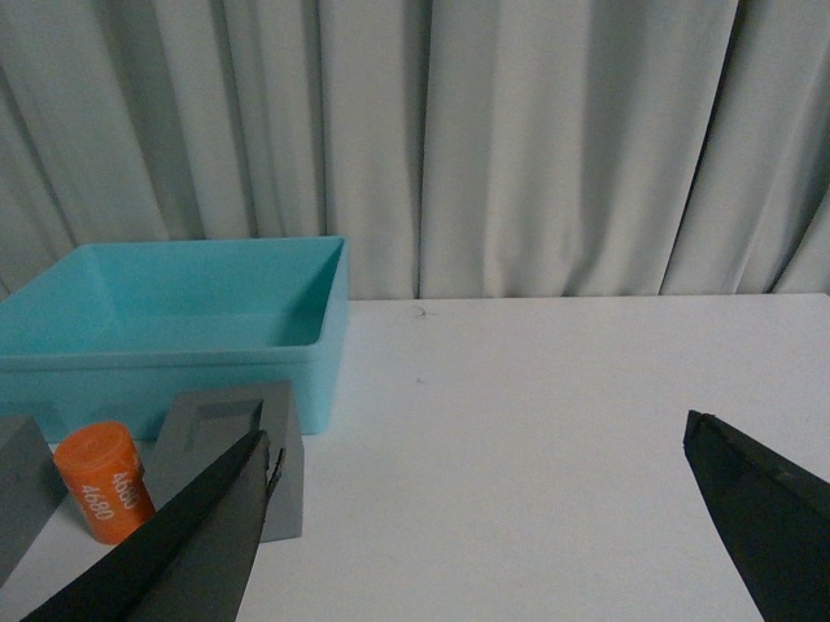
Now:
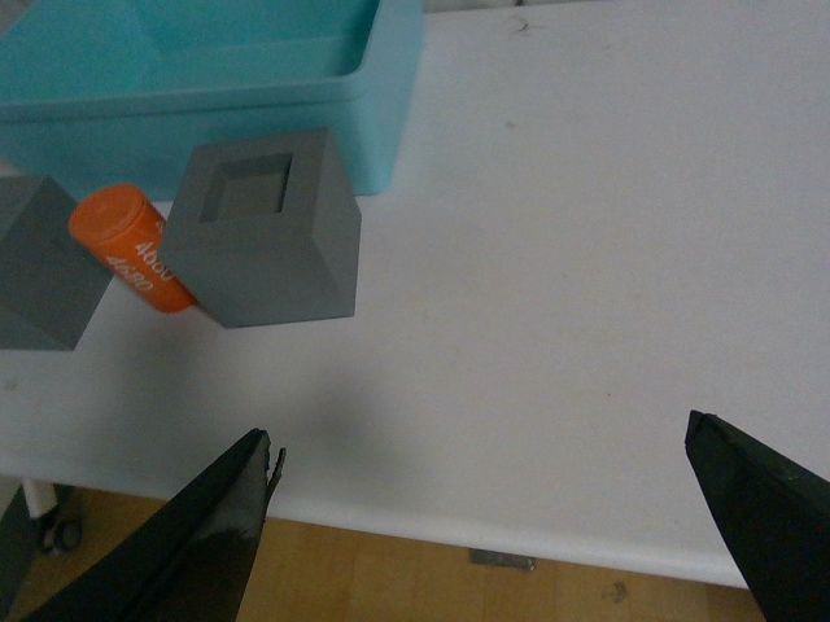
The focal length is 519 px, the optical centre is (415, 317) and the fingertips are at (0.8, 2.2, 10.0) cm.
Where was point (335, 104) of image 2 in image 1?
[296, 364]
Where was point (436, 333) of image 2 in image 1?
[374, 546]
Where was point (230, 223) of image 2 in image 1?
[202, 454]
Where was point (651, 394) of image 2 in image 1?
[552, 583]
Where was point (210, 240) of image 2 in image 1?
[187, 468]
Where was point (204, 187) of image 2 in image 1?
[186, 424]
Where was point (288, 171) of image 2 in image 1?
[255, 413]
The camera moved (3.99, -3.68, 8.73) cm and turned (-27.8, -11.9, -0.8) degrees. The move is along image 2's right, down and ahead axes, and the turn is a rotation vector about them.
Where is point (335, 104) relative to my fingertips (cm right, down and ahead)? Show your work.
Same point in image 1: (296, 364)
Lens distortion: small
Without the rotation = (296, 364) rotated by (27.8, 11.9, 0.8) degrees = (404, 101)
Parallax in x = 404 − 335 = 69 px
Pixels from centre = 404 − 415 = -11 px
Depth = (focal length × move right − pixels from centre × move ahead) ÷ parallax = (519 × 3.99 − (-11) × 8.73) ÷ 69 = (2070.81 − (-96.03)) ÷ 69 = 2166.84 ÷ 69 = 31.4 cm
Right of the camera = (x − centre x) × depth ÷ focal length = (335 − 415) × 31.4 ÷ 519 = -4.8 cm
Down from the camera = (y − centre y) × depth ÷ focal length = (104 − 317) × 31.4 ÷ 519 = -12.9 cm
Offset = (right, down, depth) − fingertips = (-4.8, -12.9, 31.4) − (0.8, 2.2, 10.0) = (-5.6, -15.1, 21.4) cm
Would the fingertips close on that exact spot? no
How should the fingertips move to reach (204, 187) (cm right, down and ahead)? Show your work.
Same point in image 1: (186, 424)
Lens distortion: small
Without the rotation = (186, 424) rotated by (27.8, 11.9, 0.8) degrees = (304, 165)
Parallax in x = 304 − 204 = 100 px
Pixels from centre = 304 − 415 = -111 px
Depth = (focal length × move right − pixels from centre × move ahead) ÷ parallax = (519 × 3.99 − (-111) × 8.73) ÷ 100 = (2070.81 − (-969.03)) ÷ 100 = 3039.84 ÷ 100 = 30.4 cm
Right of the camera ≈ -12.5 cm
Down from the camera ≈ -7.7 cm
Offset = (right, down, depth) − fingertips = (-12.5, -7.7, 30.4) − (0.8, 2.2, 10.0) = (-13.3, -9.9, 20.4) cm
Would the fingertips close on that exact spot? no
